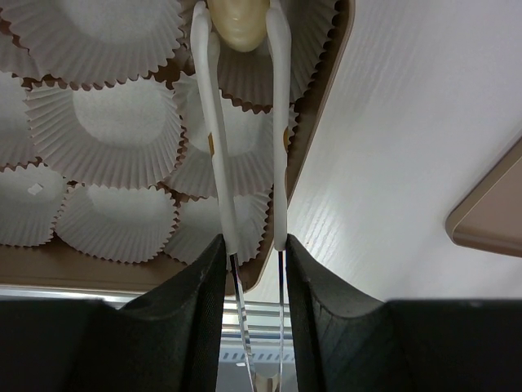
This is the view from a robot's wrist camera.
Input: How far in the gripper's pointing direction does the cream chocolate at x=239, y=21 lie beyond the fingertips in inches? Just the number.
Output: 1.8
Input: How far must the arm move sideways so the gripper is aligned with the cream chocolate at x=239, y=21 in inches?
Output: 0.2 left
